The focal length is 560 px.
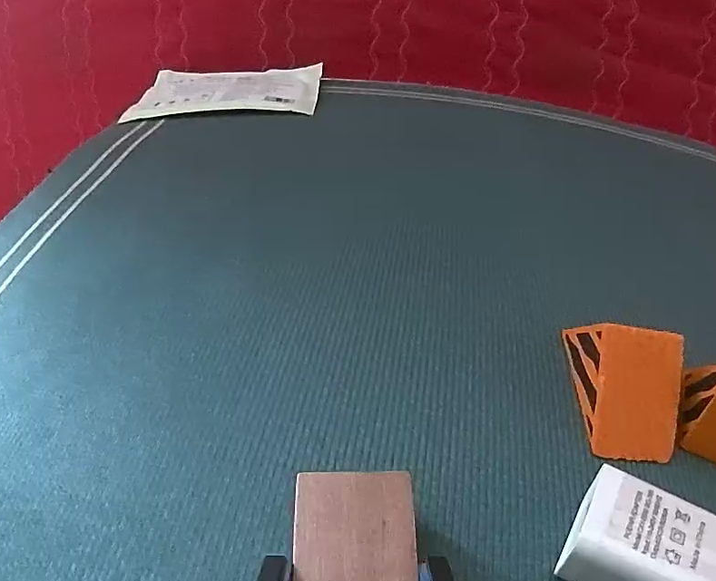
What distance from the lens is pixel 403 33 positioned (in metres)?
0.449

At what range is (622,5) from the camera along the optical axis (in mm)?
408

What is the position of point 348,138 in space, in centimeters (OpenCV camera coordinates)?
(-0.6, -9.6, 34.4)

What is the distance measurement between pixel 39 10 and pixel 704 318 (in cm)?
60.0

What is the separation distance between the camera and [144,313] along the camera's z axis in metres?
0.199

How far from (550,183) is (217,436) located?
0.794 ft

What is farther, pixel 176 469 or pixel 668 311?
pixel 668 311

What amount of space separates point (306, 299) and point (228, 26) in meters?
0.363

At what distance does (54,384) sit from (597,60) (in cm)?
47.5

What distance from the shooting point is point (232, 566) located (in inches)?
4.72

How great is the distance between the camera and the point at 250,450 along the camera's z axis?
0.491 feet

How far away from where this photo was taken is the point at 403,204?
0.895 ft

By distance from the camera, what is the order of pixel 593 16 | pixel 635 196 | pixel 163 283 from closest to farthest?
pixel 163 283
pixel 635 196
pixel 593 16

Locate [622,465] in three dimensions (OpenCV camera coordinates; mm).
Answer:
(80, 49, 149)

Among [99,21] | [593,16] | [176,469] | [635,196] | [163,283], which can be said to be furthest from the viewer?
[99,21]

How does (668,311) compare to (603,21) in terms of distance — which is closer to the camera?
(668,311)

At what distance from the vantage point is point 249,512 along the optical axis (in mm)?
133

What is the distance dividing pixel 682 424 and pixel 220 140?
0.295 m

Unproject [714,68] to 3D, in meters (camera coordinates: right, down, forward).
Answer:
(0.319, -0.228, 0.416)

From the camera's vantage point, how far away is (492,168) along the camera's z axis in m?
0.320

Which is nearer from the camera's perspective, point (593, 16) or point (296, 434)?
point (296, 434)

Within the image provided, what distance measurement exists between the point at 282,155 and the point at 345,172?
0.043 m

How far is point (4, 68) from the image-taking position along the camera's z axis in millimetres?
480
